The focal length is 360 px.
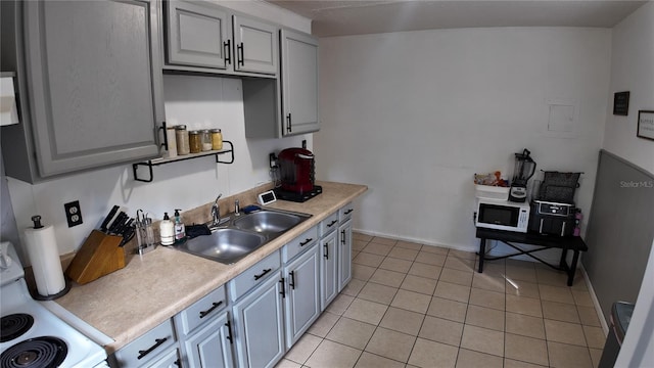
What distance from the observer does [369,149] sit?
168 inches

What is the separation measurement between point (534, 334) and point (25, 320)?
2966 mm

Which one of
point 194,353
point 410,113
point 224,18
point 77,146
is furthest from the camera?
point 410,113

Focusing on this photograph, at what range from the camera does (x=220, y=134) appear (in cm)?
224

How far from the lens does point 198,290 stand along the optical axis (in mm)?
1526

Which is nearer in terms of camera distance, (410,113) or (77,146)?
(77,146)

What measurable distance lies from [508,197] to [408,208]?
1104 millimetres

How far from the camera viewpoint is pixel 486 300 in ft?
10.1

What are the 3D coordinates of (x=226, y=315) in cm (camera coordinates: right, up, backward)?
(-49, -64, -175)

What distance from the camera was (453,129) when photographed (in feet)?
12.5

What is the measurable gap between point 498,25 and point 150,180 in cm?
326

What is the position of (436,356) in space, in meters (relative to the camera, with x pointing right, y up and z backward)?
(0.73, -1.15, -2.41)

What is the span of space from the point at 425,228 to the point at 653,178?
224cm

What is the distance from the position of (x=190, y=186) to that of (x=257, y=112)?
2.33 ft

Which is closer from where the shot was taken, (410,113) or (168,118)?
(168,118)

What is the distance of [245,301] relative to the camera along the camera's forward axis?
1860 mm

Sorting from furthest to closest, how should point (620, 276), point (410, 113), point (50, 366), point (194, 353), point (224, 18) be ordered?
1. point (410, 113)
2. point (620, 276)
3. point (224, 18)
4. point (194, 353)
5. point (50, 366)

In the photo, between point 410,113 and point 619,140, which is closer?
point 619,140

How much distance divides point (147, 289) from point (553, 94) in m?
3.68

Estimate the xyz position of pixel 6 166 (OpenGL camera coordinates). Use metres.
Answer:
(-1.20, 0.07, -1.36)

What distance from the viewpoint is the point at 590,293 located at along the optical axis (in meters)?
3.11

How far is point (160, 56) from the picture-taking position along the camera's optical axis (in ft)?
5.38

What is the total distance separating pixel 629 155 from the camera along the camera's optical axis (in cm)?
260
